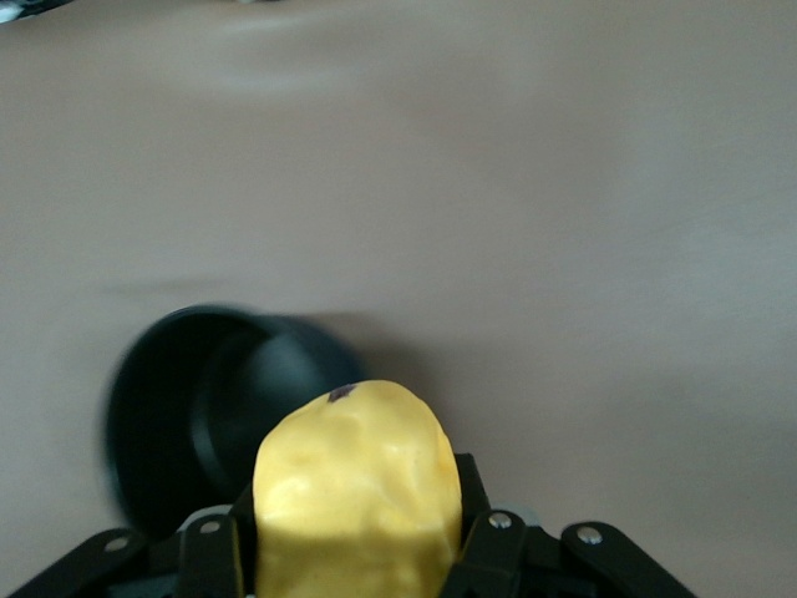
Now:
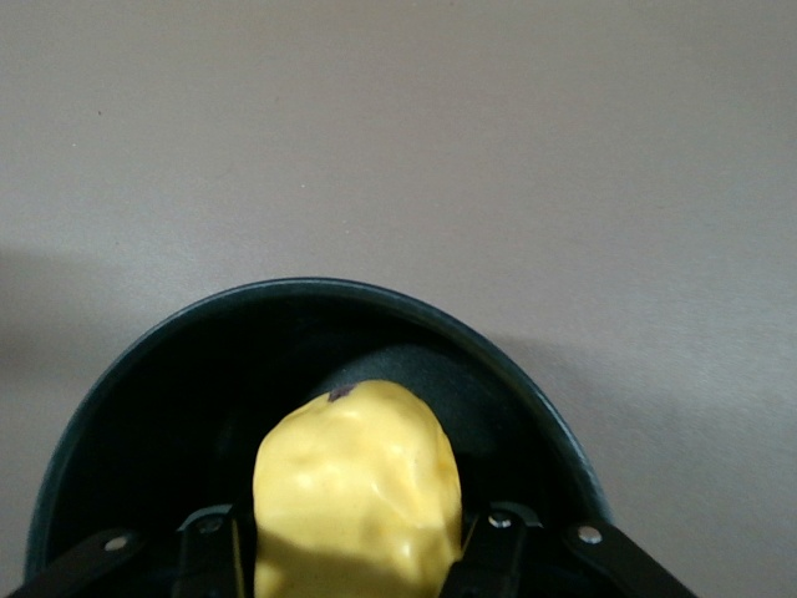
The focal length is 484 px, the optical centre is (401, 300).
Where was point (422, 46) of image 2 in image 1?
[264, 144]
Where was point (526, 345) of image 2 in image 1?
[345, 314]
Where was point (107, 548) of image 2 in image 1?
on the gripper
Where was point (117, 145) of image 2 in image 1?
[107, 237]
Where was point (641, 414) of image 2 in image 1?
[411, 342]
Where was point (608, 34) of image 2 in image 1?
[365, 116]
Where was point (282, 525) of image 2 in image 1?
moved
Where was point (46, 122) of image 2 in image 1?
[65, 231]
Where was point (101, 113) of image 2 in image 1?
[94, 220]
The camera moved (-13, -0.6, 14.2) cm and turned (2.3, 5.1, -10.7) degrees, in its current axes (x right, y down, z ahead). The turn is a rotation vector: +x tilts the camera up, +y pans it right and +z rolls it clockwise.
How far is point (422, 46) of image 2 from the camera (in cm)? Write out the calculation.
Same point in image 1: (264, 144)
Lens distortion: small
Without the rotation = (264, 144) rotated by (-2.3, -5.1, 10.7) degrees = (249, 134)
Parallax in x = 249 − 422 = -173 px
Pixels from centre = 249 − 401 = -152 px
Depth = (focal length × move right − pixels from centre × move ahead) ÷ parallax = (484 × (-13) − (-152) × 14.2) ÷ (-173) = (-6292 − (-2158.4)) ÷ (-173) = -4133.6 ÷ (-173) = 23.9 cm
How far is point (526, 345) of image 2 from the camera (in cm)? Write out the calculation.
Same point in image 1: (345, 314)
Lens distortion: small
Without the rotation = (345, 314) rotated by (-2.3, -5.1, 10.7) degrees = (297, 319)
Parallax in x = 297 − 526 = -229 px
Pixels from centre = 297 − 401 = -104 px
Depth = (focal length × move right − pixels from centre × move ahead) ÷ parallax = (484 × (-13) − (-104) × 14.2) ÷ (-229) = (-6292 − (-1476.8)) ÷ (-229) = -4815.2 ÷ (-229) = 21.0 cm
